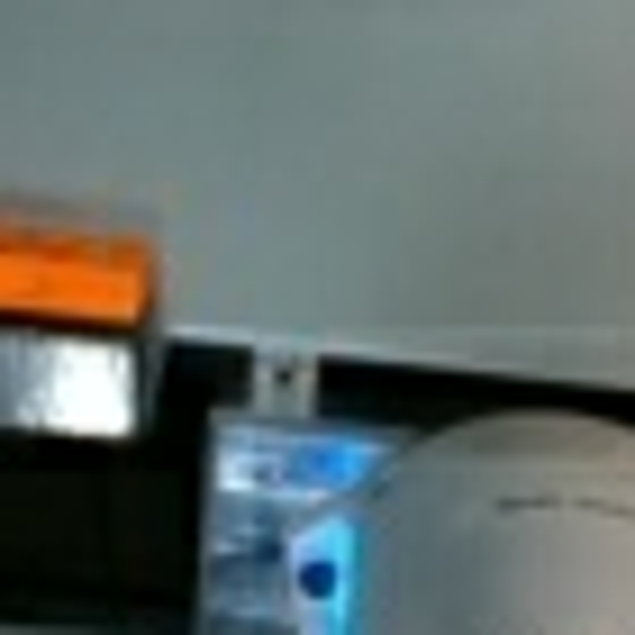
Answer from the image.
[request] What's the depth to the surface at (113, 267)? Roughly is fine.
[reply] 0.34 meters
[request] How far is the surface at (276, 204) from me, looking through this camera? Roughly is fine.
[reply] 0.34 meters
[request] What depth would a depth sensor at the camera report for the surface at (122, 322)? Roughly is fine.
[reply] 0.34 meters
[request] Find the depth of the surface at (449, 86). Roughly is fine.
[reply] 0.32 meters
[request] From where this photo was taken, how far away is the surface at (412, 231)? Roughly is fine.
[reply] 0.34 meters
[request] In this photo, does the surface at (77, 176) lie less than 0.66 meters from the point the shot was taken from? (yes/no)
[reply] Yes
